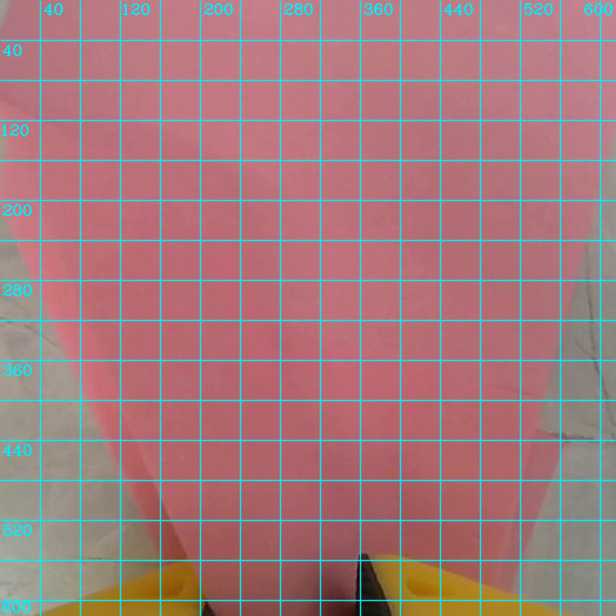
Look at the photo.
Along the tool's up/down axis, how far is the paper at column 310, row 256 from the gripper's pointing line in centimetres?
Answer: Offset is 4.2 centimeters up.
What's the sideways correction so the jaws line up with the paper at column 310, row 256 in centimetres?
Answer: About 0.2 centimeters to the right, I think.
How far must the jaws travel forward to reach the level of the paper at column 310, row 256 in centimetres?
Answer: Something like 2.8 centimeters.
